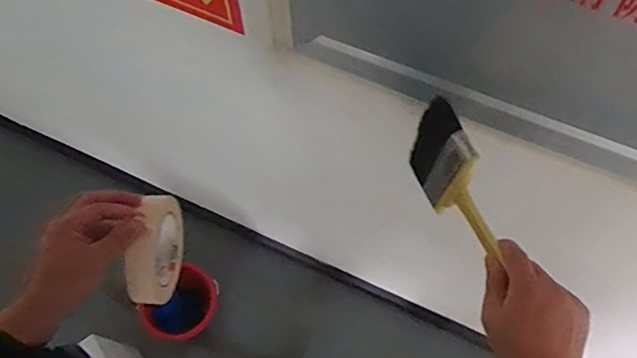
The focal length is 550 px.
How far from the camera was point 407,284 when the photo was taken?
1.51 m

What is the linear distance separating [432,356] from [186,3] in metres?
1.20

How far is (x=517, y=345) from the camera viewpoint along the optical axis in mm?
461

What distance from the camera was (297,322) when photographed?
1598 mm

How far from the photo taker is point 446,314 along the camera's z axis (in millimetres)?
1472

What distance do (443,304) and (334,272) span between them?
0.31 metres

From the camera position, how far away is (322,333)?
1.59 meters

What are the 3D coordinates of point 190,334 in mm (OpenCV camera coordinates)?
(-326, 395, 1392)

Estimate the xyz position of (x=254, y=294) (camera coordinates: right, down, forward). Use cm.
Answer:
(-18.6, 33.7, 159.1)

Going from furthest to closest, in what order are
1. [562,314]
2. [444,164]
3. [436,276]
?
[436,276]
[444,164]
[562,314]

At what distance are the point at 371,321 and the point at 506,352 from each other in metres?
1.12

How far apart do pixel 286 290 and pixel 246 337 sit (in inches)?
7.18

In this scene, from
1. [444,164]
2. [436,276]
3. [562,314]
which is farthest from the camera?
[436,276]

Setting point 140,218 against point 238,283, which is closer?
point 140,218

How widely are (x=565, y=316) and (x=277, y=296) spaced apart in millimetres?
1213

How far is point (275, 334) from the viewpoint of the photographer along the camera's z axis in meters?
1.60

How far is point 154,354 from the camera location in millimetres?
1559

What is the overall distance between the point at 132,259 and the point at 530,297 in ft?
1.19

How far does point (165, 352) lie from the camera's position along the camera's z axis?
1.57 m

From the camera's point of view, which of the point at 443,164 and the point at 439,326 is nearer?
the point at 443,164

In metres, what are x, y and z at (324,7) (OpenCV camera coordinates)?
(0.006, -0.179, 0.571)

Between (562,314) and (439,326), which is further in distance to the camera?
(439,326)

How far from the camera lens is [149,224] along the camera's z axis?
537 millimetres
